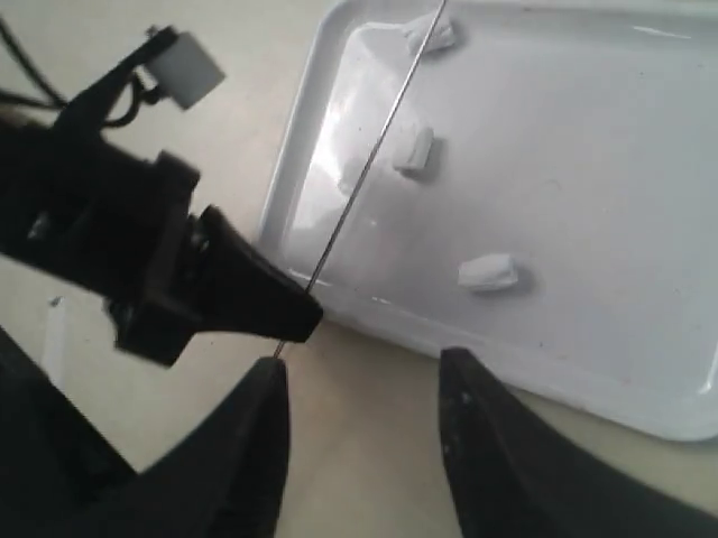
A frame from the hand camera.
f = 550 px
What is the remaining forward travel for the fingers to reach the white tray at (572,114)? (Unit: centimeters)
~18.9 cm.
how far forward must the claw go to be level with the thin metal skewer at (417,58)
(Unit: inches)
~9.6 in.
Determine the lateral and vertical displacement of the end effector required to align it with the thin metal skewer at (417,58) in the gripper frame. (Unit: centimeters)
3.7 cm right, 6.3 cm up.
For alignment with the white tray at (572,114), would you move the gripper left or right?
Right.
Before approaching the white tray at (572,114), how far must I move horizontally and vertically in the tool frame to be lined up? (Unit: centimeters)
11.1 cm right, 3.7 cm up.
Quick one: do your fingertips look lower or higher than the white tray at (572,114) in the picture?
Lower.
